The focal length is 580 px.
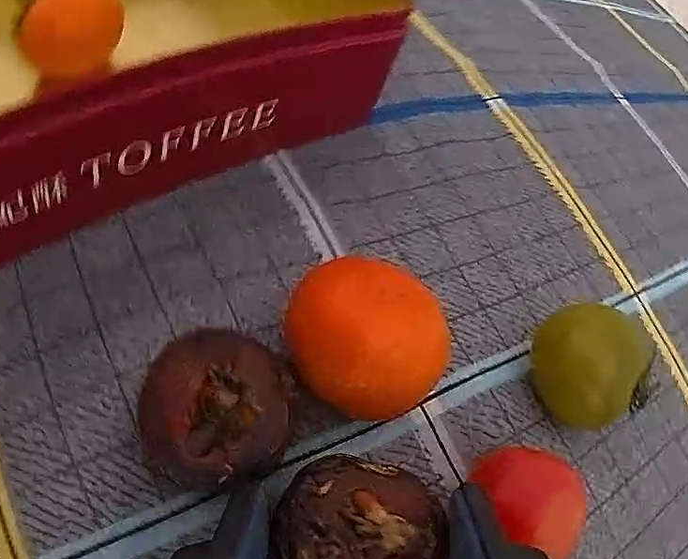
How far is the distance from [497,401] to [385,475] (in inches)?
2.37

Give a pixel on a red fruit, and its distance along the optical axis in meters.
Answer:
(530, 505), 0.118 meters

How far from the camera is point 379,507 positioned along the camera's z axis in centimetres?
10.7

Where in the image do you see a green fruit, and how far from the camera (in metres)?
[591, 364], 0.146 metres

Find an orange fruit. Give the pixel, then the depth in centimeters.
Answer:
(366, 336), 12.8 centimeters

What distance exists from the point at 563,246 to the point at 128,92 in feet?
0.521

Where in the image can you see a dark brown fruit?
[359,536]

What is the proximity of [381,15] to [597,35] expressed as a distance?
24.8 centimetres

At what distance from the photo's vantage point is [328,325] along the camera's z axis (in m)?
0.130

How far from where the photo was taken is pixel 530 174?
8.81 inches

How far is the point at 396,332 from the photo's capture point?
12.8cm

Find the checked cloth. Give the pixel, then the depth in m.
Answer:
(549, 164), 0.232 m

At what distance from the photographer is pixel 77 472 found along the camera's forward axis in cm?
11.8

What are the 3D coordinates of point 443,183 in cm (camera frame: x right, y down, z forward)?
(3.5, -3.5, 20.4)

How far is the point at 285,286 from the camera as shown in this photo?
0.531 feet

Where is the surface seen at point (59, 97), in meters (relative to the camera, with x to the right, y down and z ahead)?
(-0.063, -0.042, 0.113)

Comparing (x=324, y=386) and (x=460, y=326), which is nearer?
(x=324, y=386)

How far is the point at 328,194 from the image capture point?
0.185m

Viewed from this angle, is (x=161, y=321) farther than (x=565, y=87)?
No

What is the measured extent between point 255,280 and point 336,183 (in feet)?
0.158

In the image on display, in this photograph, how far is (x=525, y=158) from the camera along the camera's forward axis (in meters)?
0.228

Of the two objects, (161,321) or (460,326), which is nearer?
(161,321)
